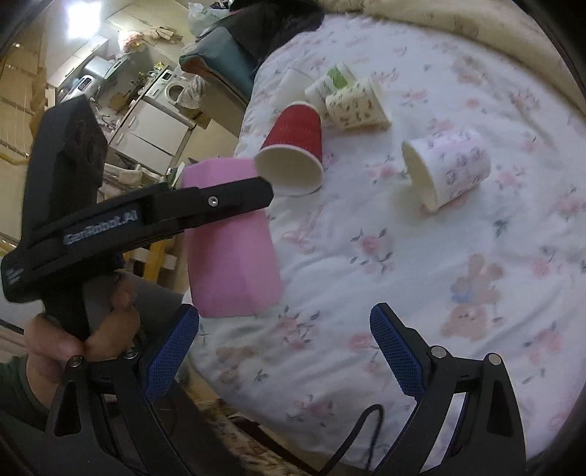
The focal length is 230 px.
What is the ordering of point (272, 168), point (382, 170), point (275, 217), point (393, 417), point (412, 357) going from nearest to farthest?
1. point (412, 357)
2. point (393, 417)
3. point (382, 170)
4. point (272, 168)
5. point (275, 217)

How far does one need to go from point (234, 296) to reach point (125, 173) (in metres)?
1.491

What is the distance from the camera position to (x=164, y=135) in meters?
2.147

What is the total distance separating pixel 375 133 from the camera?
25.5 cm

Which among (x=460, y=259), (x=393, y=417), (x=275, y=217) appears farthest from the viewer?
(x=275, y=217)

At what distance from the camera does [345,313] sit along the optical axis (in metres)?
0.208

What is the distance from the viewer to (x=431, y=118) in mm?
210

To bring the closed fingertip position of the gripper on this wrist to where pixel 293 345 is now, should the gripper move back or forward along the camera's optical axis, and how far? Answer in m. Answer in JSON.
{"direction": "forward", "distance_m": 0.092}

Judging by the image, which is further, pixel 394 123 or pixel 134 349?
pixel 394 123

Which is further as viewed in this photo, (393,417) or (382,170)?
(382,170)

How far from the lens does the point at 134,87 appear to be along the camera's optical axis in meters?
1.980

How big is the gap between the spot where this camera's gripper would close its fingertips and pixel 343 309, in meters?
0.104

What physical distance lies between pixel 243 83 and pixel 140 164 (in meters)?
2.071

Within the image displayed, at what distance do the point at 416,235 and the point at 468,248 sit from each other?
5.6 cm

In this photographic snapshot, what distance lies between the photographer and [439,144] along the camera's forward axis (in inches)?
5.48

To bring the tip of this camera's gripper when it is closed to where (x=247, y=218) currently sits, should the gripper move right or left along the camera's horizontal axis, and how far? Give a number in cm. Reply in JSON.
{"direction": "left", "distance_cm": 2.2}

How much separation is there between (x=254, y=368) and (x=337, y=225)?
192 millimetres

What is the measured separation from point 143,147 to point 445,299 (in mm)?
2691

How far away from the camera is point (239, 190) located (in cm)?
11.2

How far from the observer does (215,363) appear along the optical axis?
0.865 feet

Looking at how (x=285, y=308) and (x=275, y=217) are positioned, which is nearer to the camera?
(x=285, y=308)

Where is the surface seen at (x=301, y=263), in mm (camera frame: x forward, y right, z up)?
(258, 21, -23)

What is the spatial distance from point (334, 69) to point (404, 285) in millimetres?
300

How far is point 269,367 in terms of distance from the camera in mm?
224

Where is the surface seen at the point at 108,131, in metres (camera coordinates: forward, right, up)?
(1.656, -1.900, 1.216)

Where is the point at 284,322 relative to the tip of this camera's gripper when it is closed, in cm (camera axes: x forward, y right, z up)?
(11.0, 0.0, -5.1)

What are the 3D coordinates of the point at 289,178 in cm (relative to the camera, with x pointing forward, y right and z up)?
(28.1, 0.7, 8.3)
